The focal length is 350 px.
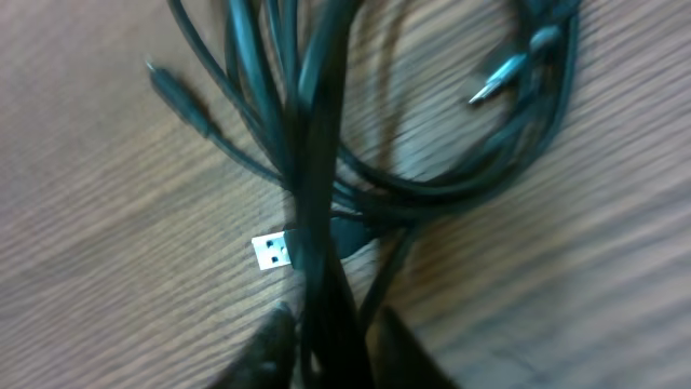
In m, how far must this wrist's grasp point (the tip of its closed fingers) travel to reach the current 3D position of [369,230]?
0.038

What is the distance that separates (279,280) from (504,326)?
0.083 metres

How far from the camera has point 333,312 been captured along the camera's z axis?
109 millimetres

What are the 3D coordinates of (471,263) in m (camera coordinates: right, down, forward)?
(0.045, 0.025, 0.123)

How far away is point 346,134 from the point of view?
5.33 inches

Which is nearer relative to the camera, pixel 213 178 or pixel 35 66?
pixel 213 178

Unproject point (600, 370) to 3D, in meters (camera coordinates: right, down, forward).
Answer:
(0.084, 0.058, 0.113)

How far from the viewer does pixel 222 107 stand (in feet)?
0.480

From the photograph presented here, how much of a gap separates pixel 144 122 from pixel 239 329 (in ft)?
0.324

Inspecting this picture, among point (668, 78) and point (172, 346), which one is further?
point (172, 346)

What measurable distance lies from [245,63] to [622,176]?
0.452 ft

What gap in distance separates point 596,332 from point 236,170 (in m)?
0.141

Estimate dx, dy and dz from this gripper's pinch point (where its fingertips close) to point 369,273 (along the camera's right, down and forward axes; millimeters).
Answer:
(10, -6, 32)

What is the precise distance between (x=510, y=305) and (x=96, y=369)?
0.173 metres

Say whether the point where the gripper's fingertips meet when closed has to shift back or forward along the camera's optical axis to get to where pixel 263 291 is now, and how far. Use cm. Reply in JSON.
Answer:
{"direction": "forward", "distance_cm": 4.3}

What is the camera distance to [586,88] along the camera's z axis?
0.390 ft

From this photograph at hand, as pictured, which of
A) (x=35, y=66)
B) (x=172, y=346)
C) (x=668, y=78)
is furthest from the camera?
(x=35, y=66)

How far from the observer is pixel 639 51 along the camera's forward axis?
0.116m

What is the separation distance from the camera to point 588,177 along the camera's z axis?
117 mm

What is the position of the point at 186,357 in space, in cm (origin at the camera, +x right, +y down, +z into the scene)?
(-6.4, 6.8, 14.3)

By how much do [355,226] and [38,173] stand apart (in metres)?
0.157

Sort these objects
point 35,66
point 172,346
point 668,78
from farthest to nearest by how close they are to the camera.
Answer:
point 35,66
point 172,346
point 668,78

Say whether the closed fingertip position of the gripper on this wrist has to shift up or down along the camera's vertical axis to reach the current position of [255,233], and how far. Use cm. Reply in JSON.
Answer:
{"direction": "up", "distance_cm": 1.8}

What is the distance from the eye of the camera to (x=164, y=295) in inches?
5.79

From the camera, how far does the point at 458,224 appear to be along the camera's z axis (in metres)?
0.125

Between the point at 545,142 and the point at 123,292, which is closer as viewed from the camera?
the point at 545,142

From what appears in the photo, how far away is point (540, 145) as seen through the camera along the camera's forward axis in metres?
0.118
